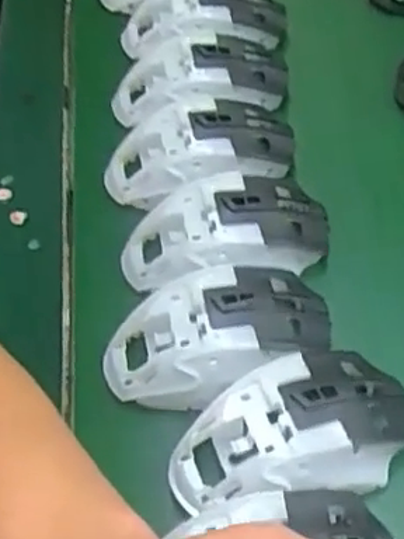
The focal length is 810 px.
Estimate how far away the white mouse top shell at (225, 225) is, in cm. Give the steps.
Opposite edges: (121, 252), (329, 229)
Physical span ≈ 11.8 cm
Span in pixels = √((329 - 121)² + (252 - 229)²) = 209 px
Distance from the camera = focal length · physical span / span in pixels = 810 · 11.8 / 209 = 45.7 cm
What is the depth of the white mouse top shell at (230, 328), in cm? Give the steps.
Opposite edges: (112, 391), (316, 292)
Physical span ≈ 11.7 cm
Span in pixels = √((316 - 112)² + (391 - 292)²) = 227 px
Distance from the camera = focal length · physical span / span in pixels = 810 · 11.7 / 227 = 41.7 cm
